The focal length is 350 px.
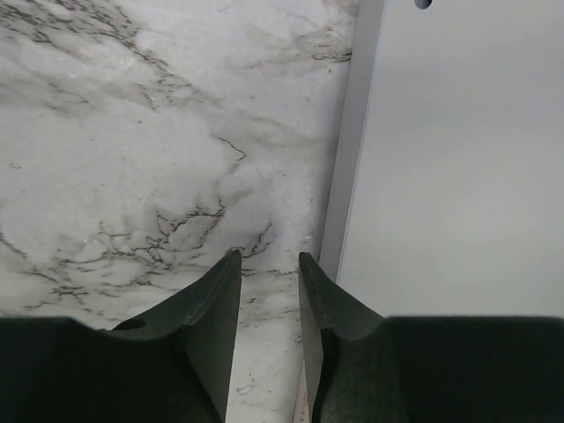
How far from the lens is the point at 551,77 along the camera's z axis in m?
0.163

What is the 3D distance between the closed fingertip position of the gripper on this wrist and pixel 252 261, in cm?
2.5

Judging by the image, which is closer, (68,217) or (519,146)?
(68,217)

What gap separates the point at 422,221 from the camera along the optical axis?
0.178m

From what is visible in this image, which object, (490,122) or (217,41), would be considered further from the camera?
(490,122)

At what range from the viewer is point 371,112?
155 mm

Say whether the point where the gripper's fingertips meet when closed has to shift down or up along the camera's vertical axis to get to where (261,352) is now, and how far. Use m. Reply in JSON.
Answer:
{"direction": "down", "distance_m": 0.057}

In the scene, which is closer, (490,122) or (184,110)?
(184,110)

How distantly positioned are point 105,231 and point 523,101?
20.5 centimetres

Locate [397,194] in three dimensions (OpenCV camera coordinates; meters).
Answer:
(0.056, -0.011, 0.170)

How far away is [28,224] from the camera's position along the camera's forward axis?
0.482ft

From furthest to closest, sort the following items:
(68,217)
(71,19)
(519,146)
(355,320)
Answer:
(519,146), (68,217), (71,19), (355,320)

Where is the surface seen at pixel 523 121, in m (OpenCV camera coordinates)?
(0.117, -0.046, 0.167)

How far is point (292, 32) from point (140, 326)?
0.410 feet

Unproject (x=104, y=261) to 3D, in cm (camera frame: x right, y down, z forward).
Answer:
(-8.3, 2.1, 15.8)

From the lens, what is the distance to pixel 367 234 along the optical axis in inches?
6.88

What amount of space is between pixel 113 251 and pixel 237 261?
0.219ft

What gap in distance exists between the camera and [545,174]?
0.180 m

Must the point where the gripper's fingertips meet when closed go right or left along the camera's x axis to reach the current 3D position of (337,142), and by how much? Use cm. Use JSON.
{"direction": "right", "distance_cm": 3.1}

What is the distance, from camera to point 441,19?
0.148 m

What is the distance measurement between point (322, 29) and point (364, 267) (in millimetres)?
114

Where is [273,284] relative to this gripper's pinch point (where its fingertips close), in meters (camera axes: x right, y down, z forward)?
(0.001, 0.016, 0.029)

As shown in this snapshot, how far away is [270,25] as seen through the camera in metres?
0.139

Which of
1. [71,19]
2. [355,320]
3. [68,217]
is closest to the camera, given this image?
[355,320]

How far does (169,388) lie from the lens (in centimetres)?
5.7

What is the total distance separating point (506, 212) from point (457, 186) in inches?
1.40

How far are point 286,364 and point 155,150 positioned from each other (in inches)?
5.35
